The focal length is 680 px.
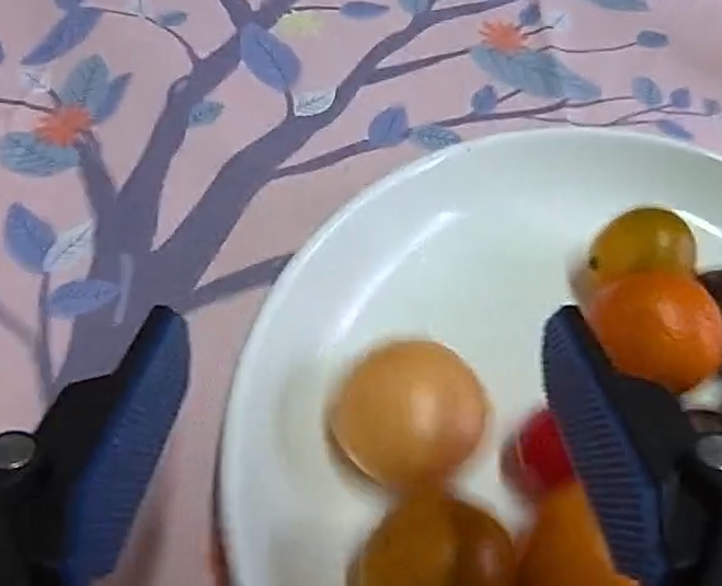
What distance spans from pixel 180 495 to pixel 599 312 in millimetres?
134

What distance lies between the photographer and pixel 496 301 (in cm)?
22.8

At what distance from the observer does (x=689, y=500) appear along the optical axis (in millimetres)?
74

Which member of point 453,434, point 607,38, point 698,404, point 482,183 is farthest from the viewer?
point 607,38

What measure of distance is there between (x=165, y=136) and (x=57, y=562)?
23.0 centimetres

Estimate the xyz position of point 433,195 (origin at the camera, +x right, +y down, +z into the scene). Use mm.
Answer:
(25, -33, 229)

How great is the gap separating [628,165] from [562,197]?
0.032 metres

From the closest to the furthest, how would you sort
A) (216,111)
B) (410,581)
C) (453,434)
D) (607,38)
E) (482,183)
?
1. (410,581)
2. (453,434)
3. (482,183)
4. (216,111)
5. (607,38)

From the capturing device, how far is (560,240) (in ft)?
0.794

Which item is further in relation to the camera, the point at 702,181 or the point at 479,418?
the point at 702,181

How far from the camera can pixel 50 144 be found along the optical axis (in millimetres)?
265

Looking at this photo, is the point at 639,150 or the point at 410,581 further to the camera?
the point at 639,150

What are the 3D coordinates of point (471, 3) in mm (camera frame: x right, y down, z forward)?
(64, -162, 352)

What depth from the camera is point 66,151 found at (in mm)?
263

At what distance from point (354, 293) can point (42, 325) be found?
0.108 metres

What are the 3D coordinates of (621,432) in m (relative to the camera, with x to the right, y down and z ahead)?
(0.035, 0.020, 0.086)

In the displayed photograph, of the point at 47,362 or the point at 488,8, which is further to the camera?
the point at 488,8

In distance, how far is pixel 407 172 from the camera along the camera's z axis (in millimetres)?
225

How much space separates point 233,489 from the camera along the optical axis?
157 mm

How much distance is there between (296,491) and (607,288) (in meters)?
0.107

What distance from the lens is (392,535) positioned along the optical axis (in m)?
0.150

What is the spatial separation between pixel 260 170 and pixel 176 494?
5.24 inches

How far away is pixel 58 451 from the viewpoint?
0.272ft
